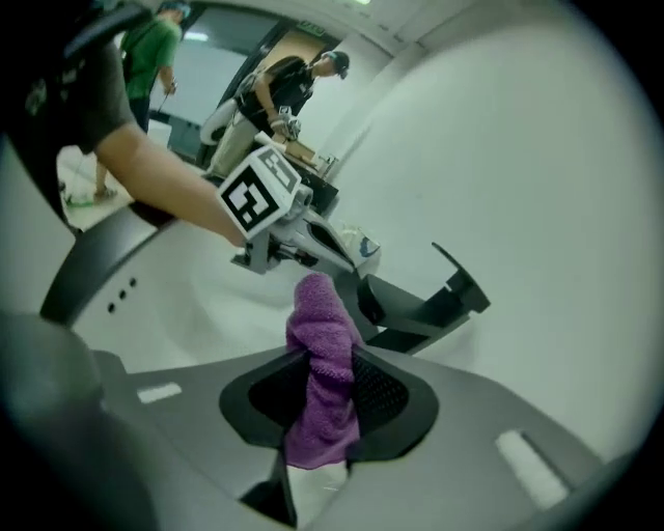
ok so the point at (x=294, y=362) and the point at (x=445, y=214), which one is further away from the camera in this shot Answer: the point at (x=445, y=214)
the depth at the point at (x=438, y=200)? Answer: approx. 292 millimetres
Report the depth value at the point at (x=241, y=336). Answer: approx. 243 millimetres
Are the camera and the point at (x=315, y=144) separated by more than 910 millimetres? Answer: yes
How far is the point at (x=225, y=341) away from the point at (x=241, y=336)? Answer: approx. 29 millimetres
